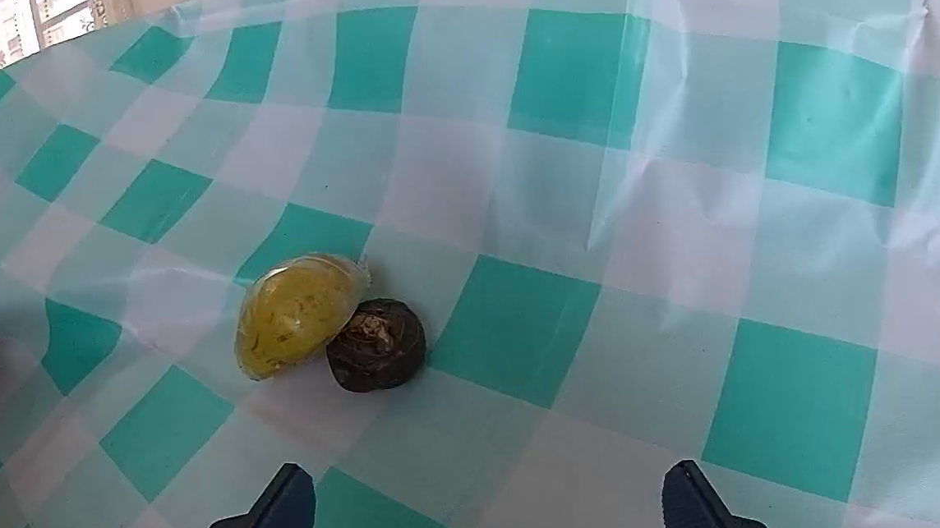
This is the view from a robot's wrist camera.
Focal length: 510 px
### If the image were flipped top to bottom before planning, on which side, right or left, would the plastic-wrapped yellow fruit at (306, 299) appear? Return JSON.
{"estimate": "left"}

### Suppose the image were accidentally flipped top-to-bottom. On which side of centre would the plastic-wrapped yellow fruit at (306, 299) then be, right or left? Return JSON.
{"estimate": "left"}

